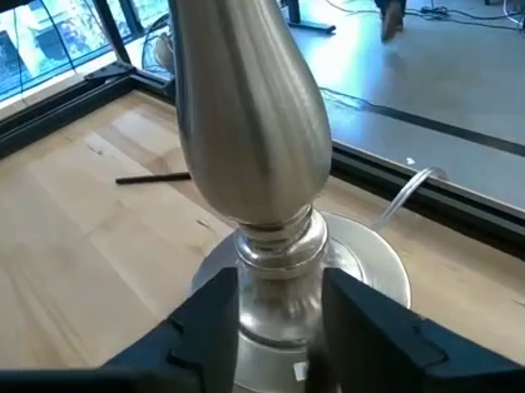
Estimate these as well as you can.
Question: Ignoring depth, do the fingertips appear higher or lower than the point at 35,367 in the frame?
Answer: Higher.

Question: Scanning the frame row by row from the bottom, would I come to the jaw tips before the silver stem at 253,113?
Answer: Yes.

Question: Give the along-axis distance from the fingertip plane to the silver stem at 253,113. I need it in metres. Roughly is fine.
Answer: 0.04 m.

